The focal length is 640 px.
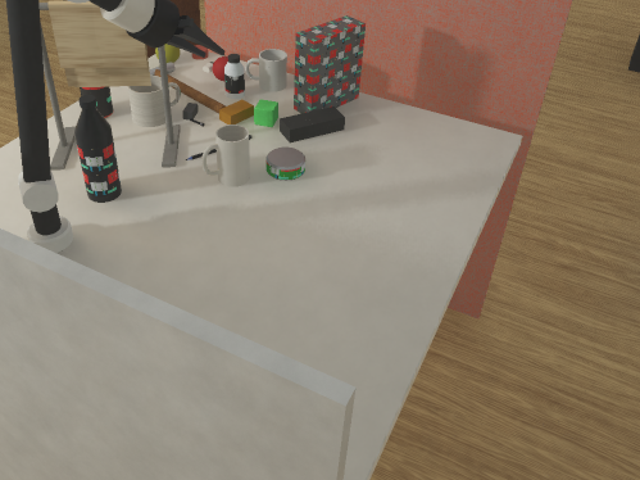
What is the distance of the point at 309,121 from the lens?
58.46 inches

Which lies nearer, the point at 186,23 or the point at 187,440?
the point at 187,440

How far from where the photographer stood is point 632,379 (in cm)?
207.6

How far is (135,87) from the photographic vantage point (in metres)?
1.501

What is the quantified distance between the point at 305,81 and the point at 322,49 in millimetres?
90

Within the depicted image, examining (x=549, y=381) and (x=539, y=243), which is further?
(x=539, y=243)

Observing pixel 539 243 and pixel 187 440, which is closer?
pixel 187 440

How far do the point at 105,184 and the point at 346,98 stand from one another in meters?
0.661

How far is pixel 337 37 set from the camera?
1.473 meters

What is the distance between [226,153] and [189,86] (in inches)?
16.14

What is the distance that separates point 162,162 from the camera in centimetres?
137.5

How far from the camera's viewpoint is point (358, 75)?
1.601 metres

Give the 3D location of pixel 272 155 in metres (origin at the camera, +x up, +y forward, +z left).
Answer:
(0.182, 1.373, 0.103)

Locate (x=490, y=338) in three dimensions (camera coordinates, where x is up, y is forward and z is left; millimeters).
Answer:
(-315, 2165, -554)

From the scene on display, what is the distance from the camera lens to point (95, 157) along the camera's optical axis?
3.960 feet

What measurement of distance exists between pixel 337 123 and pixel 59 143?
63.7 cm

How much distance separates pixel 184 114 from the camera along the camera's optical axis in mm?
1524
